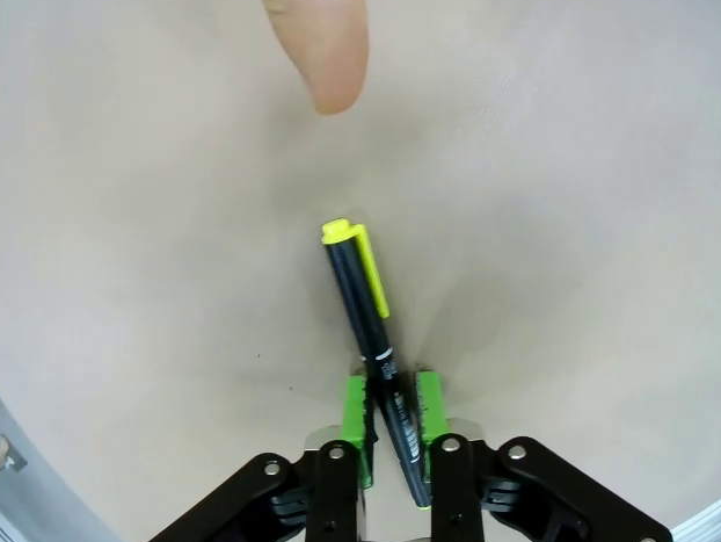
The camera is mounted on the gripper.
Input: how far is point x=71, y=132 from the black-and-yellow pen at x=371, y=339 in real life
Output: The distance is about 0.142 m.
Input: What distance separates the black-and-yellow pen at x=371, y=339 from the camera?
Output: Roughly 0.140 m.
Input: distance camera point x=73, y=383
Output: I'd estimate 0.174 m.
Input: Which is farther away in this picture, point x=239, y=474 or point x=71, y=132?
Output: That would be point x=71, y=132.
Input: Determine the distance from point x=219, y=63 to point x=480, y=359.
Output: approx 0.139 m
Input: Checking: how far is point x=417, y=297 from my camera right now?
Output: The camera is 0.143 m from point x=417, y=297.
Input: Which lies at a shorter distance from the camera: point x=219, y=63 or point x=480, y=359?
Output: The nearer one is point x=219, y=63.
